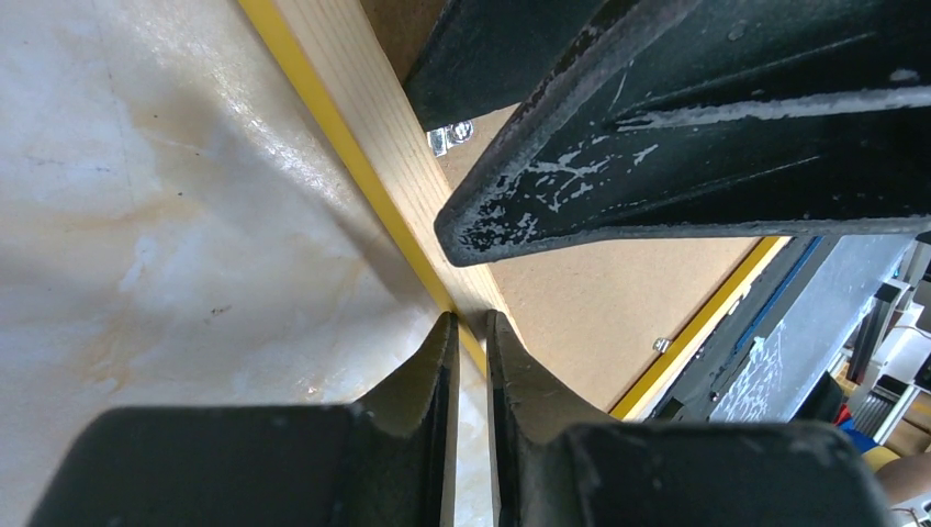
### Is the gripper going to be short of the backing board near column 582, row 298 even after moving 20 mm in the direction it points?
Yes

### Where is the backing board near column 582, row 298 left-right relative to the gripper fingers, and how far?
Right by 4.6 cm

